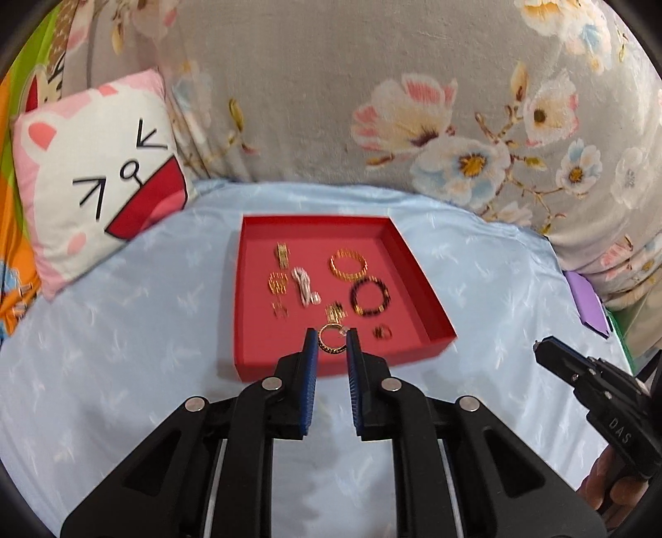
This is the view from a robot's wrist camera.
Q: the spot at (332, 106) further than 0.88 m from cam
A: no
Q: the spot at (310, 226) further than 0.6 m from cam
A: no
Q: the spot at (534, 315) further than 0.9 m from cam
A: no
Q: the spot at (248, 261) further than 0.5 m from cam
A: no
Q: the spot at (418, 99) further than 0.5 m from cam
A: no
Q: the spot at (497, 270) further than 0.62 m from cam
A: no
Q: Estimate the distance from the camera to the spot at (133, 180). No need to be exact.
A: approximately 0.30 m
